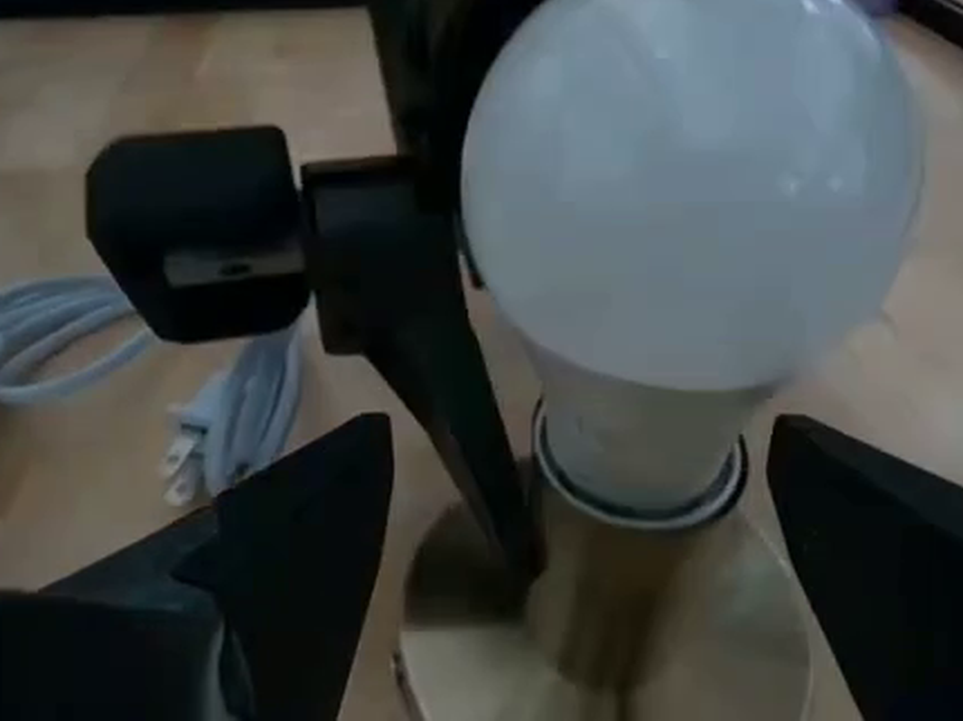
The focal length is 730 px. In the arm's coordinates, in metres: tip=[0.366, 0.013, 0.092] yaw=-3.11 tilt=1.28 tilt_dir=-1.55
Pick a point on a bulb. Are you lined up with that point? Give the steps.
Bulb: pixel (697, 182)
Spot straight below the gripper: (580, 444)
Gap right in the picture ≈ 0.009 m
Gap up in the picture ≈ -0.003 m
Picture right, in the arm's axes = (cos(yaw), sin(yaw)) = (cos(-3.11), sin(-3.11)) = (-1.000, -0.032)
Picture up, in the arm's axes = (-sin(yaw), cos(yaw)) = (0.032, -1.000)
Move = gap right * picture right + gap up * picture up = 0.009 * (-1.000, -0.032) + (-0.003) * (0.032, -1.000) = (-0.009, 0.003) m
Target = tip + move = (0.366, 0.013) + (-0.009, 0.003) = (0.357, 0.016) m
Distance to move = sqrt((-0.009)^2 + 0.003^2) = 0.009 m
Lined up (within 0.02 m)? 0.009 < 0.02, so yes
